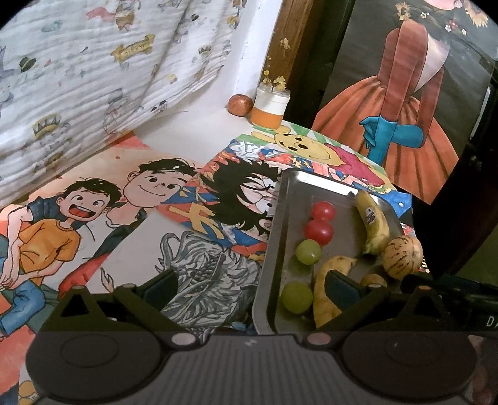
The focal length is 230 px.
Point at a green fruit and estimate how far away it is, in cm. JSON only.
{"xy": [296, 297], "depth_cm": 17.8}
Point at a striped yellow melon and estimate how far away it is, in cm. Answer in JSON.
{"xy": [403, 255], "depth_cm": 21.2}
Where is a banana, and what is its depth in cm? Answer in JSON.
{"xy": [370, 212], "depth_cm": 29.6}
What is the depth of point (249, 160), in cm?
38.6
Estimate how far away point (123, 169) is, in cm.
27.6
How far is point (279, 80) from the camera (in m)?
0.424
